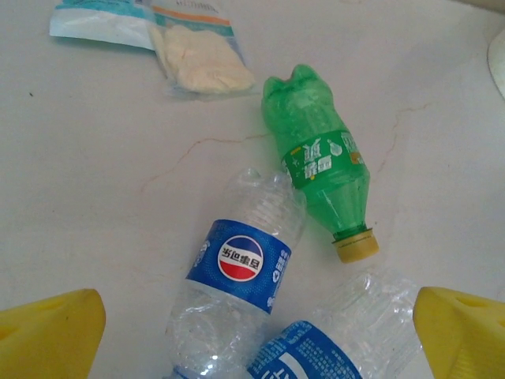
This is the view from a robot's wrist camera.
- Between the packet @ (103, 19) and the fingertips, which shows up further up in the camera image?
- the packet @ (103, 19)
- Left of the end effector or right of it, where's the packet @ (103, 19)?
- left
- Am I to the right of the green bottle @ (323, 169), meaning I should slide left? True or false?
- false
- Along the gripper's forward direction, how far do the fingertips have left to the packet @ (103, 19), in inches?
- 8.9 in
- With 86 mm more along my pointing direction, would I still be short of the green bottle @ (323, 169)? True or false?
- true
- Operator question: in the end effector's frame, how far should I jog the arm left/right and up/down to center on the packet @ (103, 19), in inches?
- 5.1 in to the left and 3.5 in up
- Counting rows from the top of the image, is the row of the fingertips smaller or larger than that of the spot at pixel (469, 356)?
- smaller
